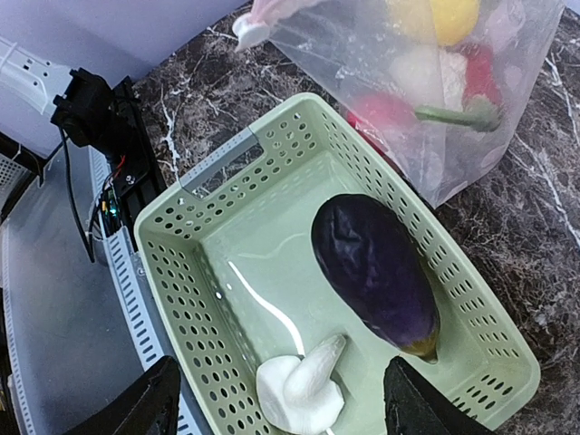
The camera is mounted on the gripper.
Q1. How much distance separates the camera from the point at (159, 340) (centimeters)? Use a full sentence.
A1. The depth of the point at (159, 340) is 31.1cm.

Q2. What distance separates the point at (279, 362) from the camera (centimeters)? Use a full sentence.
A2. Along the camera's viewing axis, the point at (279, 362) is 24.8cm out.

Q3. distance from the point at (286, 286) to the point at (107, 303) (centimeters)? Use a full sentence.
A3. As the crow flies, the point at (286, 286) to the point at (107, 303) is 25.0cm.

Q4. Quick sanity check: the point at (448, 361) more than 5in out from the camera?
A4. Yes

